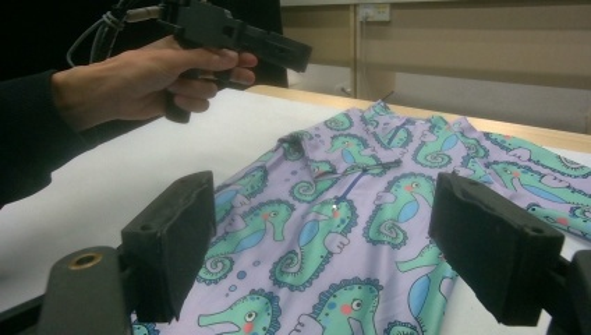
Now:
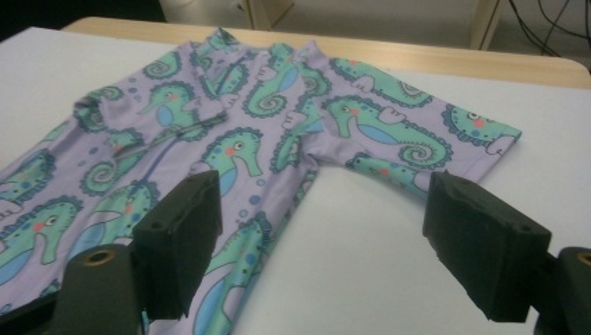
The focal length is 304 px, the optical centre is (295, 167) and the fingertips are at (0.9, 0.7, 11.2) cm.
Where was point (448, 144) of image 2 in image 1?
out of view
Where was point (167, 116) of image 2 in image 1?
[349, 157]
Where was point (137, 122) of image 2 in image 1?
[328, 157]
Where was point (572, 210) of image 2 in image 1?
out of view
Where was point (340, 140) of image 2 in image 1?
[512, 191]
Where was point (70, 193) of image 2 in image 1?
[283, 198]
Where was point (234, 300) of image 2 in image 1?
[448, 286]
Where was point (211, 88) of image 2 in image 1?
[383, 141]
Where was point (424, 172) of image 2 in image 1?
out of view
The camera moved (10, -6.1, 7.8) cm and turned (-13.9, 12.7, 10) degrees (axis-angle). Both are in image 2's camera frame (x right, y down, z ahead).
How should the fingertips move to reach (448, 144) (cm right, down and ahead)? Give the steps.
Same point in image 1: out of view, so can't triangulate
Depth by eye ~ 24.6 cm
Right of the camera = (x - centre x) * depth / focal length = (448 - 295) * 24.6 / 304 = 12.4 cm
Down from the camera = (y - centre y) * depth / focal length = (144 - 167) * 24.6 / 304 = -1.9 cm
Offset = (right, down, depth) - fingertips = (12.4, -1.9, 24.6) - (0.9, 0.7, 11.2) = (11.5, -2.6, 13.4) cm
Would the fingertips close on that exact spot? no
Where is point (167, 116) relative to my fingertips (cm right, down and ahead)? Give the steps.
Same point in image 1: (349, 157)
Lens distortion: small
Without the rotation = (349, 157) rotated by (13.9, -12.7, -10) degrees = (273, 78)
Disparity in x = 273 - 167 = 106 px
Pixels from centre = 273 - 295 = -22 px
Depth = (focal length * move right - pixels from centre * move ahead) / disparity = (304 * 10 - (-22) * 7.8) / 106 = (3040 - (-171.6)) / 106 = 3211.6 / 106 = 30.3 cm
Right of the camera = (x - centre x) * depth / focal length = (167 - 295) * 30.3 / 304 = -12.8 cm
Down from the camera = (y - centre y) * depth / focal length = (116 - 167) * 30.3 / 304 = -5.1 cm
Offset = (right, down, depth) - fingertips = (-12.8, -5.1, 30.3) - (0.9, 0.7, 11.2) = (-13.7, -5.8, 19.1) cm
Would the fingertips close on that exact spot? no
